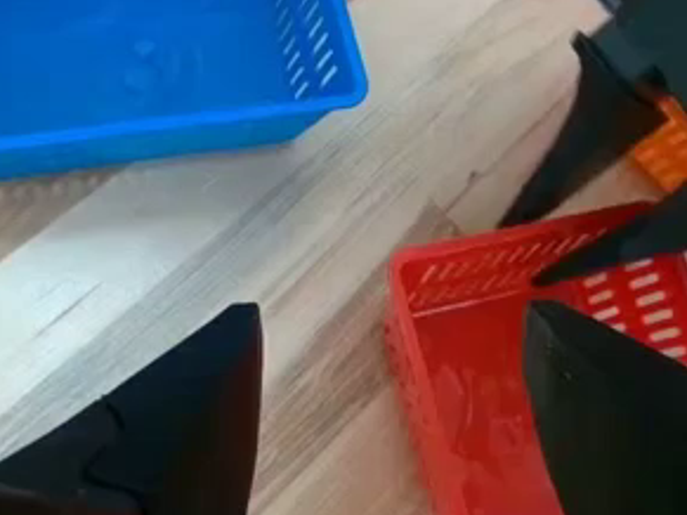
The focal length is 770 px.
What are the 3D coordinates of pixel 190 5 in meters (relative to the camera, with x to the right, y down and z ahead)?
(-0.067, -0.109, 0.323)

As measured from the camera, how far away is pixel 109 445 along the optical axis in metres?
0.066

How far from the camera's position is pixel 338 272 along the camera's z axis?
12.32 inches

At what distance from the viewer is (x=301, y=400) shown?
29.5 centimetres

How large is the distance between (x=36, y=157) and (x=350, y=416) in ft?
0.493

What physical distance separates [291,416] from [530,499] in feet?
0.318

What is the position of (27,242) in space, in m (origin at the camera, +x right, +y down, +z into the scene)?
(-0.120, -0.006, 0.285)

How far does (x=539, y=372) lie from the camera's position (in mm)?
102

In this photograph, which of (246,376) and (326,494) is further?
(326,494)

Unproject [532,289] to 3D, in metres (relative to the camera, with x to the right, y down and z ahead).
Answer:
(0.078, 0.013, 0.320)

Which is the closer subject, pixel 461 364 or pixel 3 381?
pixel 3 381

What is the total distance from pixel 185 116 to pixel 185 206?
0.176 ft

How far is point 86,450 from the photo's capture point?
6.5cm

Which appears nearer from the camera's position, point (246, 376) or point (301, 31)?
point (246, 376)

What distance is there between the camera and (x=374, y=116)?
0.337 m

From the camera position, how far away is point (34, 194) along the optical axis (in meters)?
0.290

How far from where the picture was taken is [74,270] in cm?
28.6

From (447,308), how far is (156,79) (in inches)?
6.01

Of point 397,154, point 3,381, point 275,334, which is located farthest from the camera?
point 397,154

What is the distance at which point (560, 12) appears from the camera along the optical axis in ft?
1.254

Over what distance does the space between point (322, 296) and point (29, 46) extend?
15.7cm

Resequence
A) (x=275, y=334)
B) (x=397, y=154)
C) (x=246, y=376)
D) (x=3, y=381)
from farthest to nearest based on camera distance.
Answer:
(x=397, y=154)
(x=275, y=334)
(x=3, y=381)
(x=246, y=376)

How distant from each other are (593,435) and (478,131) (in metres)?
0.276
